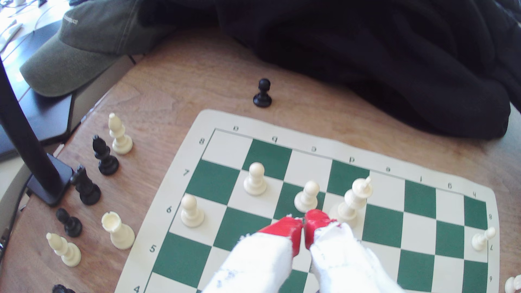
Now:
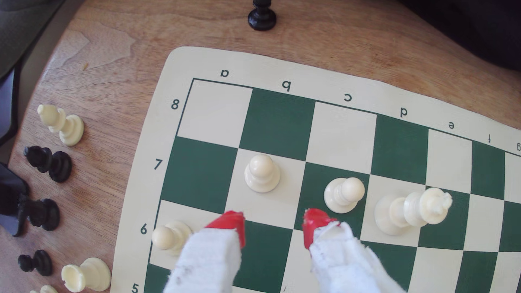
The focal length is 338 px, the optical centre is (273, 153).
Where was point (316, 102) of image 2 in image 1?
[292, 150]
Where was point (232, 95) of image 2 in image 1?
[239, 141]
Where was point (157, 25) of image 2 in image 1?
[192, 94]
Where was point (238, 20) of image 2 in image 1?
[247, 99]
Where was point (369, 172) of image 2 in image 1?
[325, 191]
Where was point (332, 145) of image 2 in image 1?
[302, 174]
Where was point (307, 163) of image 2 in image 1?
[284, 183]
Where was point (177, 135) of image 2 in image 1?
[201, 158]
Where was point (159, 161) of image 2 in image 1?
[187, 171]
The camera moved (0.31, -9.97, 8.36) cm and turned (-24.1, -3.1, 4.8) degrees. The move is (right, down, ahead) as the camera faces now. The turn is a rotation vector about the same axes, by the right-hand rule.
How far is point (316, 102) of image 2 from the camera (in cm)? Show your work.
Match in image 1: (292, 150)
Lens distortion: small
With the camera's turn undone = (292, 150) rotated by (24.1, 3.1, -4.8) degrees = (307, -5)
Disparity in y = -5 − 102 = -107 px
Pixels from centre = -5 − 153 = -158 px
Depth = (focal length × move down − pixels from centre × move ahead) ÷ disparity = (338 × (-9.97) − (-158) × 8.36) ÷ (-107) = (-3369.86 − (-1320.88)) ÷ (-107) = -2048.98 ÷ (-107) = 19.1 cm
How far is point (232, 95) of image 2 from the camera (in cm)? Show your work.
Match in image 1: (239, 141)
Lens distortion: small
With the camera's turn undone = (239, 141) rotated by (24.1, 3.1, -4.8) degrees = (247, -10)
Disparity in y = -10 − 95 = -105 px
Pixels from centre = -10 − 153 = -163 px
Depth = (focal length × move down − pixels from centre × move ahead) ÷ disparity = (338 × (-9.97) − (-163) × 8.36) ÷ (-105) = (-3369.86 − (-1362.68)) ÷ (-105) = -2007.18 ÷ (-105) = 19.1 cm
